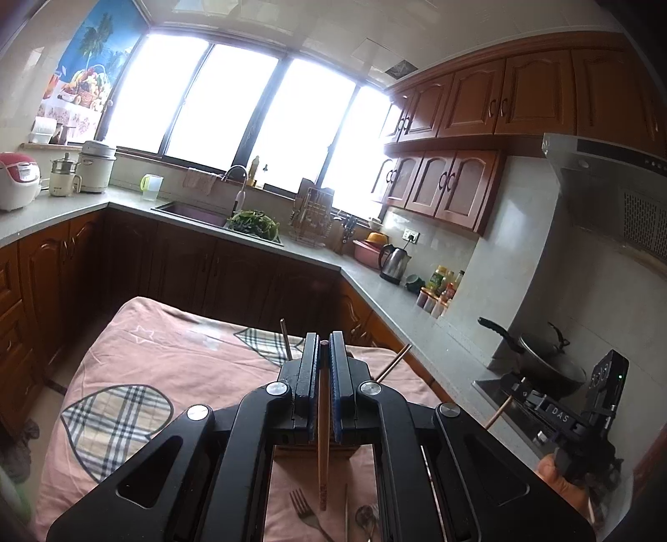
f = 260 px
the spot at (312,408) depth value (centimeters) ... 7
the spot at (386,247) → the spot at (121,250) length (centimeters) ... 164
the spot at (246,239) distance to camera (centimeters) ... 131
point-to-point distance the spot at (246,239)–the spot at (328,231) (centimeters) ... 69
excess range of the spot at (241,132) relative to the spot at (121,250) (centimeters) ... 63
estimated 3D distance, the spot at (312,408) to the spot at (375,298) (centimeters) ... 111
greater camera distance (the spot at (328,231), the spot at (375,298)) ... spot at (328,231)
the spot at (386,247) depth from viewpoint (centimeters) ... 165
